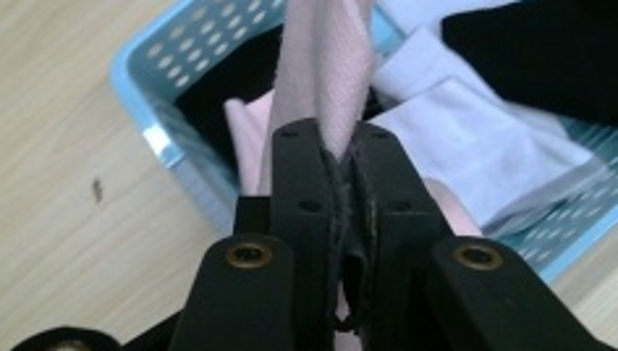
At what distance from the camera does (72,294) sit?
0.346m

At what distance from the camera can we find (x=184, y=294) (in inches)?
13.44

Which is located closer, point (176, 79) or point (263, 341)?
point (263, 341)

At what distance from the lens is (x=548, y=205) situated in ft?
1.027

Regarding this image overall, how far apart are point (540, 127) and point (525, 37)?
0.162 feet

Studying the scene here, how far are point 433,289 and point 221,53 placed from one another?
0.289 m

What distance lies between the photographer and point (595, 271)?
0.327 meters

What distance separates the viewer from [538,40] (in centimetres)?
30.6

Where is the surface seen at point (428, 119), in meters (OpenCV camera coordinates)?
(0.064, -0.031, 0.308)

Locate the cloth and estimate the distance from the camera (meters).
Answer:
(341, 48), 0.110 meters

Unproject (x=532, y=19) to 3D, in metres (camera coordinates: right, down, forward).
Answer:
(0.120, -0.084, 0.308)

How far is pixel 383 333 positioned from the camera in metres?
0.085

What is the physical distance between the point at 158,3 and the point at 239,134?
12.7 centimetres

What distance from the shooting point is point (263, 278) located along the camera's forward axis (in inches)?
2.72

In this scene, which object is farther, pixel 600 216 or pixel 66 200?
pixel 66 200

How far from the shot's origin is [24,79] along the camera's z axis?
369 millimetres

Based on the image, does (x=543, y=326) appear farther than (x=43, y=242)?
No

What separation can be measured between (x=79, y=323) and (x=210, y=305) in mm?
317
